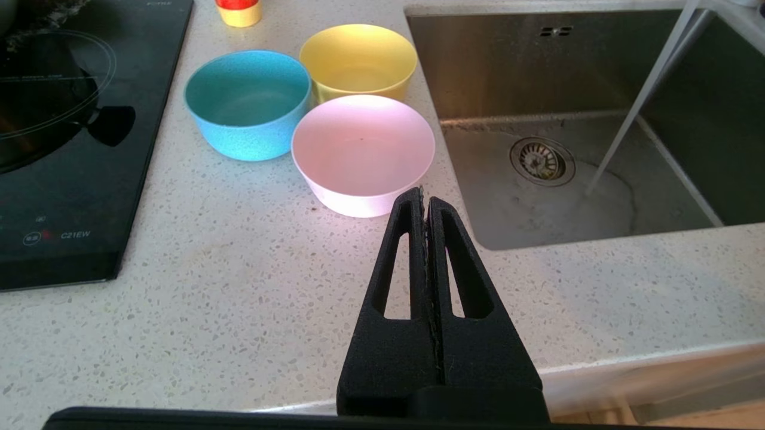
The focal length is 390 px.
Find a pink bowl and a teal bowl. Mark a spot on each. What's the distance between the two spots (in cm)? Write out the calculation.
Pink bowl: pixel (363, 151), depth ≈ 37.3 cm
Teal bowl: pixel (248, 101), depth ≈ 40.8 cm
Gap across the image ≈ 13.6 cm
Depth gap = 40.8 - 37.3 = 3.5 cm
Total distance = √(gap across the image² + depth gap²) = √(13.6² + 3.5²) = 14.0 cm
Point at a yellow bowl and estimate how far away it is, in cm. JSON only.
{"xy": [357, 60], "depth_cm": 45.0}
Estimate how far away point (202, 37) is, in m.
0.486
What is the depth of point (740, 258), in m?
0.332
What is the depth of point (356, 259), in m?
0.320
